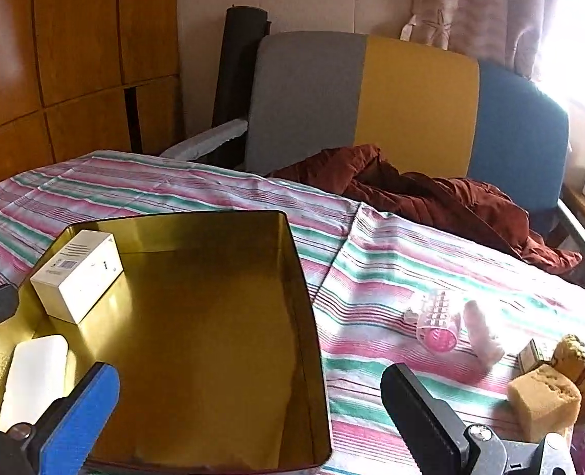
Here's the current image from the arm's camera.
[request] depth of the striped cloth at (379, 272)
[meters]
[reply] 0.365 m
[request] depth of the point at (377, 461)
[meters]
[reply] 0.175 m
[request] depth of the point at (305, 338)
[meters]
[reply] 0.242 m
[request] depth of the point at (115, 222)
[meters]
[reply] 0.334 m
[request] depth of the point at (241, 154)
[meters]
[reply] 1.109 m
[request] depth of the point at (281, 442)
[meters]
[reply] 0.187 m
